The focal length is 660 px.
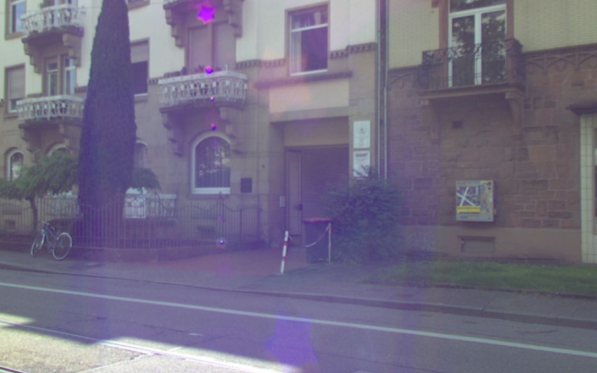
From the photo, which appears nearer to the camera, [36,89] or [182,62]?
[182,62]

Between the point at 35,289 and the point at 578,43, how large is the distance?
13.4 meters

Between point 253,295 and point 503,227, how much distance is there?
8.02m

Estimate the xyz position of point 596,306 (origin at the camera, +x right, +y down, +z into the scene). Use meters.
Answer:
(4.43, 1.75, 10.60)

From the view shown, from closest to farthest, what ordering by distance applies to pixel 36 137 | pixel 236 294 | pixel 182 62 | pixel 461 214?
pixel 236 294
pixel 461 214
pixel 182 62
pixel 36 137

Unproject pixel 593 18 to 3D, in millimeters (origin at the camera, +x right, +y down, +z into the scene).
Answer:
(6821, -3842, 16469)

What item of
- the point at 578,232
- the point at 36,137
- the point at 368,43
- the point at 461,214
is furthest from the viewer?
the point at 36,137

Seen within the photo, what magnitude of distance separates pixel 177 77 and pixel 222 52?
1820 millimetres

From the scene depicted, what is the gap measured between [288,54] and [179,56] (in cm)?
416

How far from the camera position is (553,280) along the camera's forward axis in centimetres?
1193

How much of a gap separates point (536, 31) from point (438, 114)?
299 cm

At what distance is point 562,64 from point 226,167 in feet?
34.2

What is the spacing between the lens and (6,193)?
20846 mm

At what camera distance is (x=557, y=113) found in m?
16.8

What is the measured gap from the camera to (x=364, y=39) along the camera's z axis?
19023mm

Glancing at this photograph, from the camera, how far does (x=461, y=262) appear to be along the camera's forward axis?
50.0 ft

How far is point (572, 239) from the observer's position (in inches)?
650

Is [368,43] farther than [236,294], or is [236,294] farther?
[368,43]

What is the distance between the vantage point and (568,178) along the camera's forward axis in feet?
54.5

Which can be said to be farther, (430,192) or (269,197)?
(269,197)

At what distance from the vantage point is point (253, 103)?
20763 mm

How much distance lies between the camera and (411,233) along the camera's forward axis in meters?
18.4

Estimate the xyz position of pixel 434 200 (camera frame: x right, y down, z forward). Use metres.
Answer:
(3.54, 0.37, 18.18)
